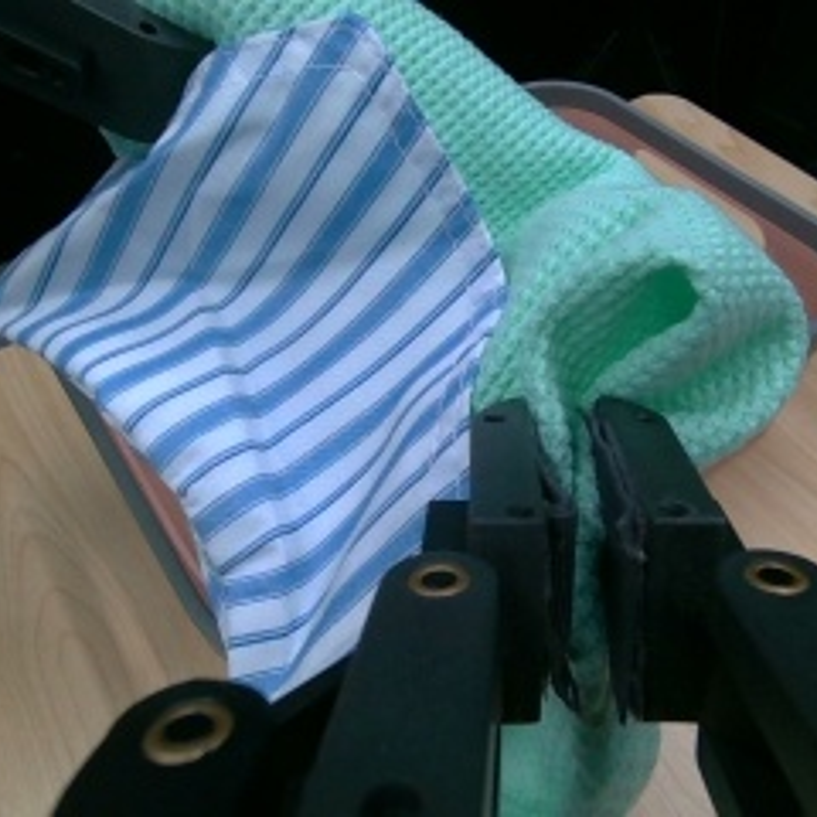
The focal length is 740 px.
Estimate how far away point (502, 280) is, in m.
0.108
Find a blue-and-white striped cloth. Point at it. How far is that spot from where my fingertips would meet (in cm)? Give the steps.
Where the fingertips would meet: pixel (561, 451), depth ≈ 11.2 cm
Blue-and-white striped cloth: pixel (260, 291), depth ≈ 12.2 cm
Ahead = object depth − fingertip depth = 12.2 − 11.2 = 1.0 cm
Right of the fingertips ≈ -4.9 cm
Down from the fingertips ≈ -2.6 cm
Total distance = √(ahead² + right² + down²) = √(1.0² + (-4.9)² + (-2.6)²) = 5.6 cm
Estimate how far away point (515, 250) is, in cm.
11.0
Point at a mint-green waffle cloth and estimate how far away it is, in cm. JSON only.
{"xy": [651, 314], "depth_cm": 9.5}
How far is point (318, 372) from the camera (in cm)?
11.8
